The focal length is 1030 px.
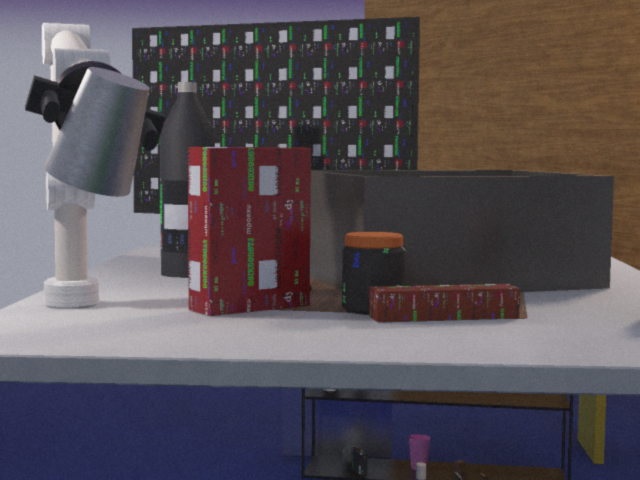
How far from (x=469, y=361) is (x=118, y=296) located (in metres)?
0.596

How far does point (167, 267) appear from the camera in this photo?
165.2cm

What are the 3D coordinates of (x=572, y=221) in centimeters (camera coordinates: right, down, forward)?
(37.4, -2.7, 152.6)

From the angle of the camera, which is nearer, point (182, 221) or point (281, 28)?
point (182, 221)

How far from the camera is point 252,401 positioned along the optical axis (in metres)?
4.554

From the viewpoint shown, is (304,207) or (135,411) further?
(135,411)

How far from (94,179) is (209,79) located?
3.430 ft

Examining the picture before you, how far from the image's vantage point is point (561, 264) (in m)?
1.527

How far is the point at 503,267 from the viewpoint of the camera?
1.497 m

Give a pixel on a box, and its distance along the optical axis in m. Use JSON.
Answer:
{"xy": [248, 229], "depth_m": 1.303}

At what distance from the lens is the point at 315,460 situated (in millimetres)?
3690

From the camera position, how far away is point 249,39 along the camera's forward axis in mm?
1879

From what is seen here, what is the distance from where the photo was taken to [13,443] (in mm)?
3898

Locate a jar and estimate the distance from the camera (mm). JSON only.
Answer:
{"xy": [370, 267], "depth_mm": 1289}

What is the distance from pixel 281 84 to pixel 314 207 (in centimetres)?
33.5

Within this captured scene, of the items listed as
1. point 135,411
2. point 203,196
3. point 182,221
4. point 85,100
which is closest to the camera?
point 85,100

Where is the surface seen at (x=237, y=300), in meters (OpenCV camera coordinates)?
(-0.104, 0.077, 1.302)

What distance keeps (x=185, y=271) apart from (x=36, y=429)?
2.704m

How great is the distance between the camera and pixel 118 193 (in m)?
0.920
